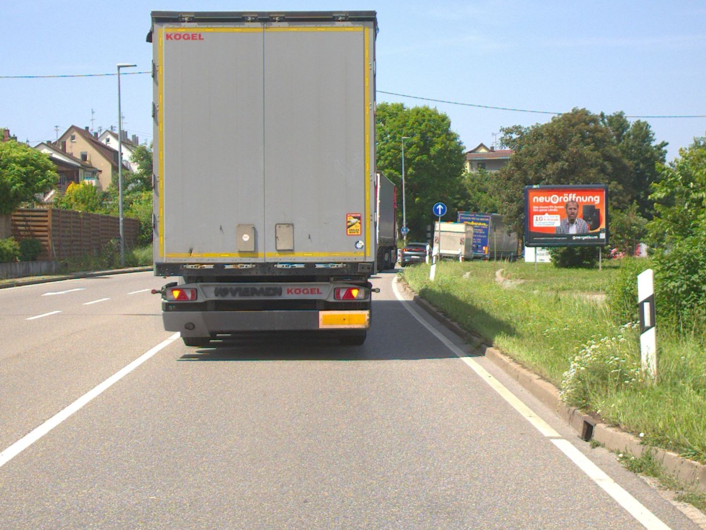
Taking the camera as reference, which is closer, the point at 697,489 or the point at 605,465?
the point at 697,489

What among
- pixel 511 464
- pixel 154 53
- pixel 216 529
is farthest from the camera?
pixel 154 53

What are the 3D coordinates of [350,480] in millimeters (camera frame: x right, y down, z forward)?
(-13, 1309, 10131)

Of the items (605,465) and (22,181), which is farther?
(22,181)

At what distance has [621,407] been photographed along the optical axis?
474 inches

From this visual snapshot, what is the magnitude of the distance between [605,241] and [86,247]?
2844 cm

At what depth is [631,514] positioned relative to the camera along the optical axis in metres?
9.00

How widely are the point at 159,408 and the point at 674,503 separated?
5.74 m

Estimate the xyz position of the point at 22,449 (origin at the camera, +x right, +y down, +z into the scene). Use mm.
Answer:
(-2276, 1264, 11379)

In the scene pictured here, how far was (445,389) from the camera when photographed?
15.8m

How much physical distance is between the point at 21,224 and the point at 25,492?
44.5m

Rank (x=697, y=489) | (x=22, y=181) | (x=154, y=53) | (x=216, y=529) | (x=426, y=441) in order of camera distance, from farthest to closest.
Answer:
(x=22, y=181)
(x=154, y=53)
(x=426, y=441)
(x=697, y=489)
(x=216, y=529)

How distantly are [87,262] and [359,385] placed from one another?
41.4 metres

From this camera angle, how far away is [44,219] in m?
55.0

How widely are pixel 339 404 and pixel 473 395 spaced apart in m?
1.40

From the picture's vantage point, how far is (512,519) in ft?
29.3

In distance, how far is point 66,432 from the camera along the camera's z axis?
12405 millimetres

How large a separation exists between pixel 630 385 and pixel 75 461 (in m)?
4.25

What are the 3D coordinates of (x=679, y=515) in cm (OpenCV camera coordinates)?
(178, 136, 907)

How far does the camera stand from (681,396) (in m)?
12.0

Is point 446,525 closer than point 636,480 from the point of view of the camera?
Yes

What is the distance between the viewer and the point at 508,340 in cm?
1965

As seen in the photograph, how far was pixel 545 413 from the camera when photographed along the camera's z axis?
13.9m
